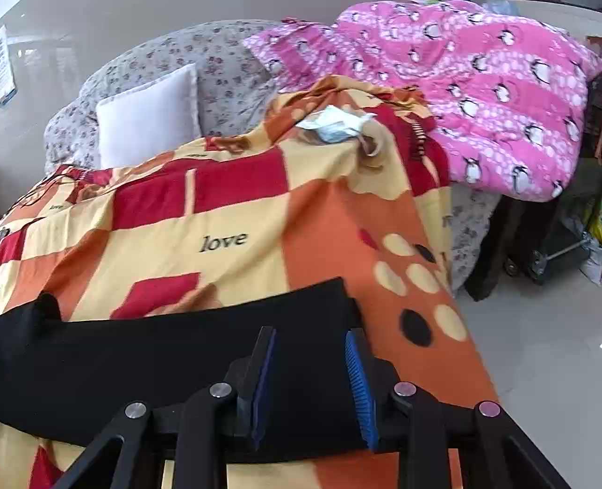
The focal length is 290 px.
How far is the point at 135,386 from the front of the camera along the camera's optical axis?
0.521 feet

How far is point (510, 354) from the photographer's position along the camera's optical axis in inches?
25.39

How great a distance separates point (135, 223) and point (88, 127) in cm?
87.6

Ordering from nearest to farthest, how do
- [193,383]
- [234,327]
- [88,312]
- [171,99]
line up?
[193,383] < [234,327] < [88,312] < [171,99]

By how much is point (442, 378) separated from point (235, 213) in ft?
0.911

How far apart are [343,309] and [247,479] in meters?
0.128

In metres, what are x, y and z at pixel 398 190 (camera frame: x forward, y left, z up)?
(0.392, -0.139, 0.079)

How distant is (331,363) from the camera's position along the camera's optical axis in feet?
0.524

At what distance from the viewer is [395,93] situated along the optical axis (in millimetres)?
737

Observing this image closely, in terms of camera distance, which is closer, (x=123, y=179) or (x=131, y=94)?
(x=123, y=179)

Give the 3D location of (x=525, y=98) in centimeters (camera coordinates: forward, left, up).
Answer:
(39.5, -45.1, 30.8)

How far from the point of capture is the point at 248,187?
353 mm

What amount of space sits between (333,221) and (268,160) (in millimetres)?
139

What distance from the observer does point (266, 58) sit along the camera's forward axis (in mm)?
777

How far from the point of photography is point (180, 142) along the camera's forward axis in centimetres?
77.6

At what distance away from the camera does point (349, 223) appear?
0.276 m

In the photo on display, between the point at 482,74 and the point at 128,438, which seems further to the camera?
the point at 482,74

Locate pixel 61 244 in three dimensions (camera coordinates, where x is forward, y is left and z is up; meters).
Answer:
(0.334, 0.374, 0.007)

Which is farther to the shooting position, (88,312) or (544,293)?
(544,293)

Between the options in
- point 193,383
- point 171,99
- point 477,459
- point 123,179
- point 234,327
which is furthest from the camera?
point 171,99

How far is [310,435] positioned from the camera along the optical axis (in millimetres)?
131

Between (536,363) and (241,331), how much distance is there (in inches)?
35.64

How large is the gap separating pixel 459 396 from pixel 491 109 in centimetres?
60.1
